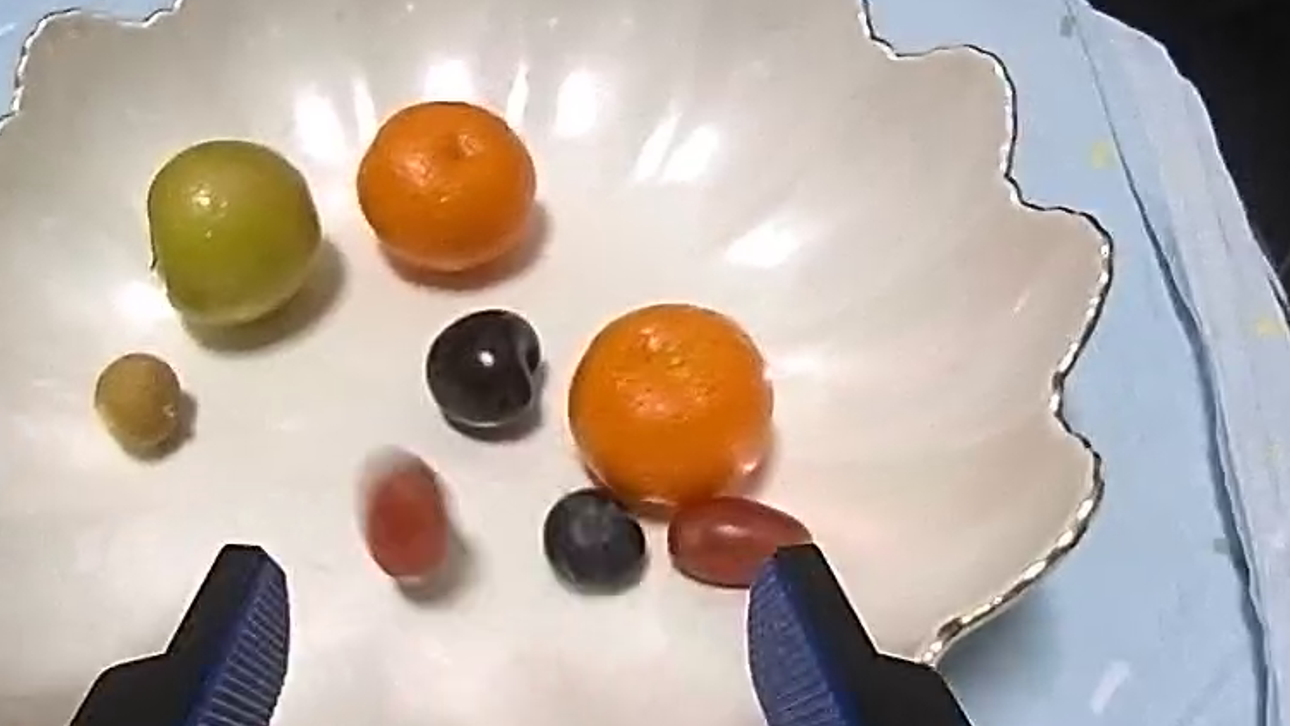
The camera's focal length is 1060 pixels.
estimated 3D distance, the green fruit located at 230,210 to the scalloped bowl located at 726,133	13.5 centimetres.
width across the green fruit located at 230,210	4.3 centimetres.
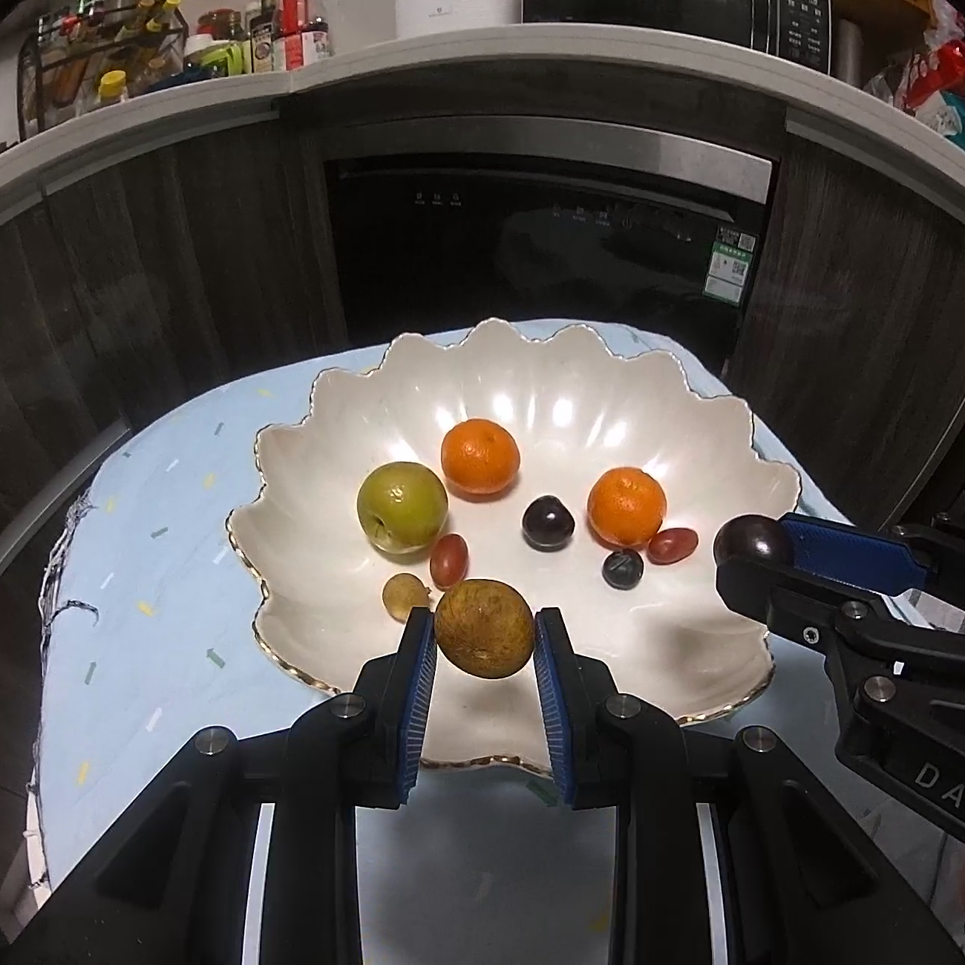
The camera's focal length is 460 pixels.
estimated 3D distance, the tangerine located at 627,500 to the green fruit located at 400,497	11.6 centimetres.
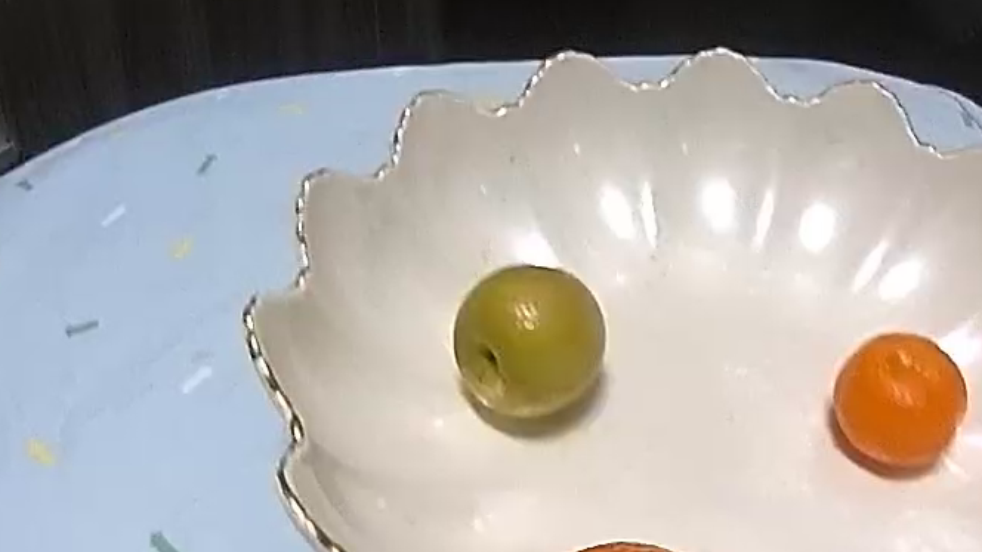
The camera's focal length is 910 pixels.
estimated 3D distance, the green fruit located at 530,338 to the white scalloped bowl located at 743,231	12.5 centimetres.
